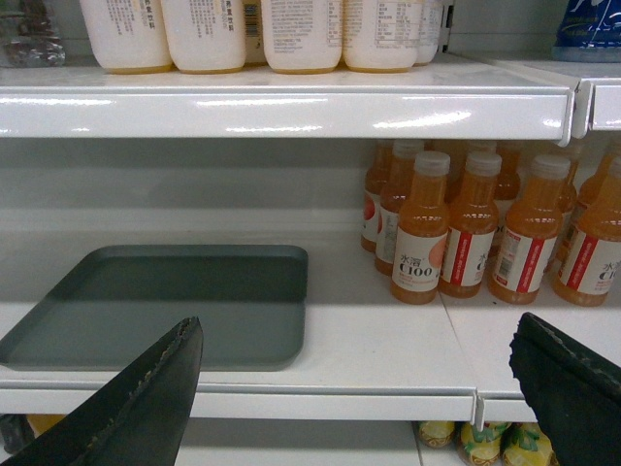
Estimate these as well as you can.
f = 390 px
> Is pixel (233, 375) located more distant from the camera compared to pixel (363, 187)? Answer yes or no.
no
> I need to know if pixel (463, 266) is closer than 700 mm to the camera. Answer yes or no.
yes
> Could you estimate how far pixel (394, 378) is from the camera? Report lengths in millimeters. Reply in plain English.
Estimated at 415 mm.
> How long would a straight line from pixel (394, 378) to pixel (341, 269) be? Report lengths in millimeters. Reply in plain English.
My estimate is 206 mm.
